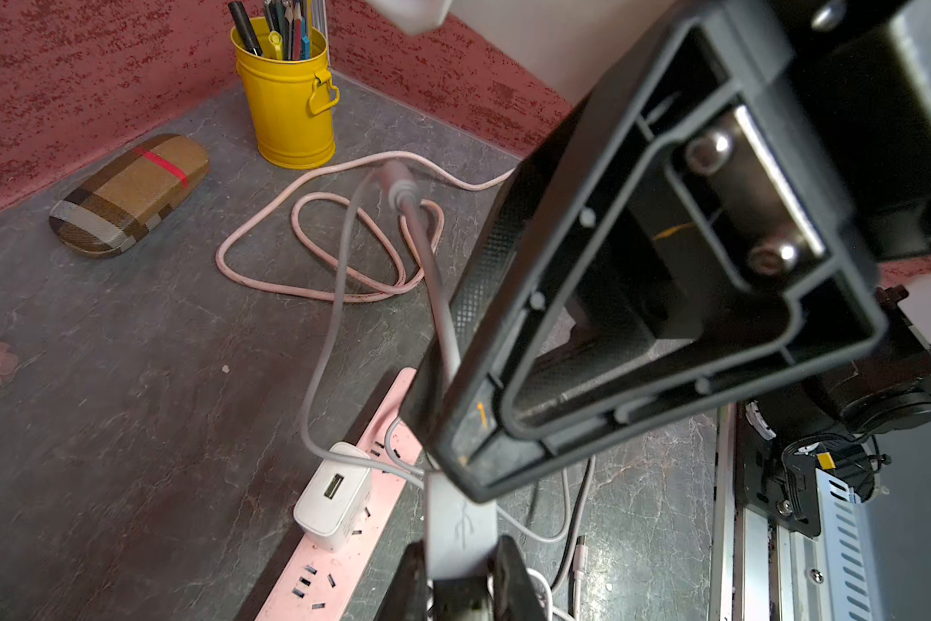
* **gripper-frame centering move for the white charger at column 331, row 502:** 7 centimeters to the left / 9 centimeters down.
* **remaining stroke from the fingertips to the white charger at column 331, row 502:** 9 centimeters.
